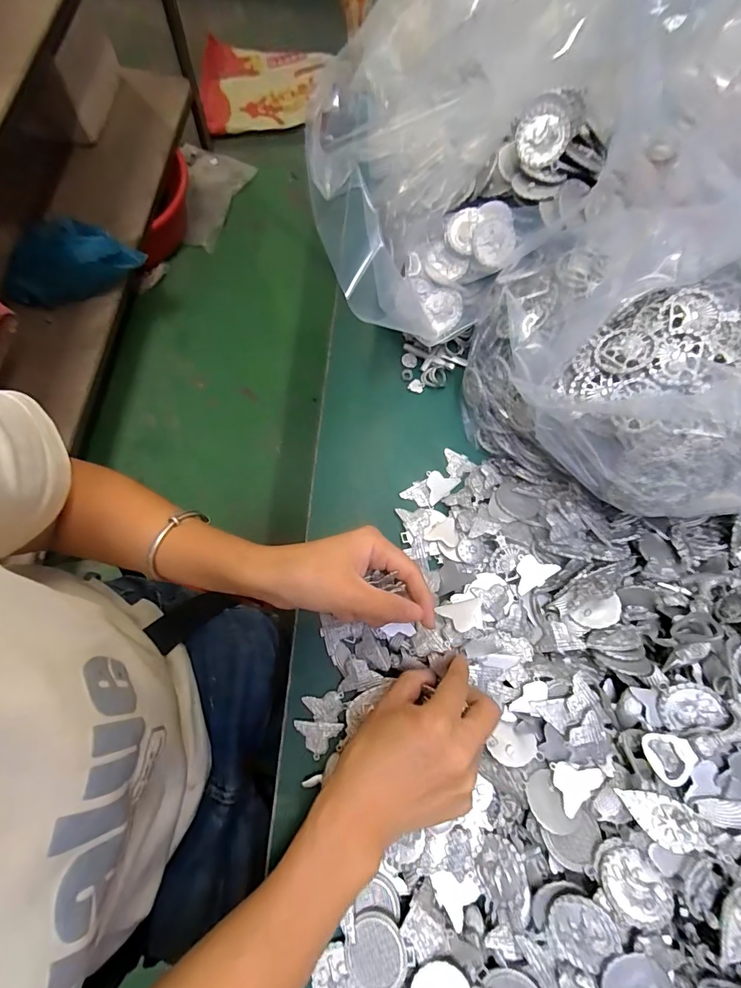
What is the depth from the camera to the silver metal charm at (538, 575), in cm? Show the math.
Edges: (515, 569), (560, 569)
Physical size parallel to the image plane: about 3.6 cm
Size in the image = 560 - 515 = 45 px
Focal length: about 440 px
Distance = focal length * physical size / size in the image = 440 * 3.6 / 45 = 35.2 cm
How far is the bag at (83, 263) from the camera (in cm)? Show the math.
Edges: (7, 263), (145, 263)
Physical size parallel to the image plane: about 29.9 cm
Size in the image = 145 - 7 = 138 px
Distance = focal length * physical size / size in the image = 440 * 29.9 / 138 = 95.3 cm
